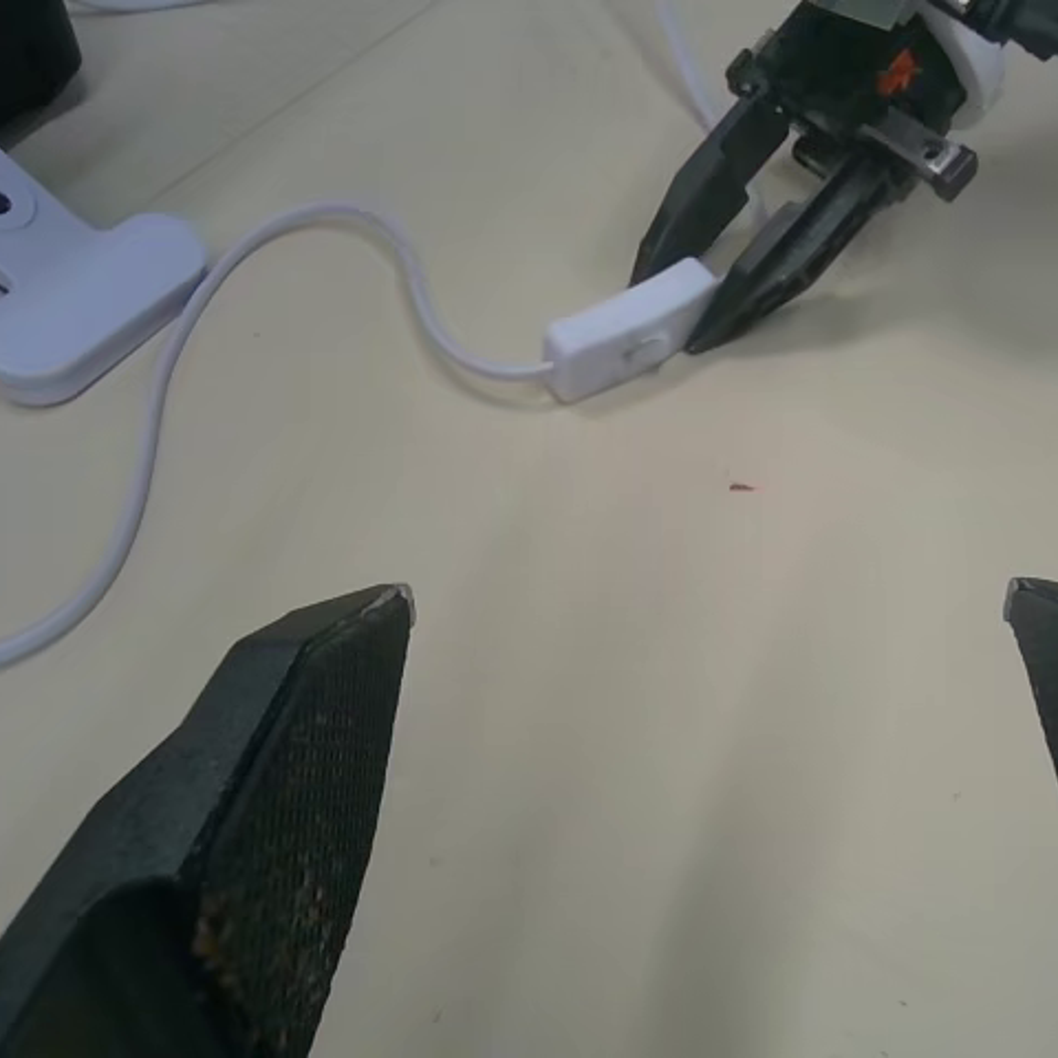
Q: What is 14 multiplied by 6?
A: 84
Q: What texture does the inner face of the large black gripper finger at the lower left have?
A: Fine ridged grid texture
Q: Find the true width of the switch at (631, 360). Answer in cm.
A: About 2.4 centimeters.
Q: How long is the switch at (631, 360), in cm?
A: About 5.5 centimeters.
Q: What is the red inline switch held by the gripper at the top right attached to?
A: The inline switch is white, not red, and it is attached to a cord.
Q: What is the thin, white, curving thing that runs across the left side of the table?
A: A cable
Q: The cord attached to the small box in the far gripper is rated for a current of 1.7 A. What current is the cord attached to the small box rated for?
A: The cord is rated for 1.7 A.
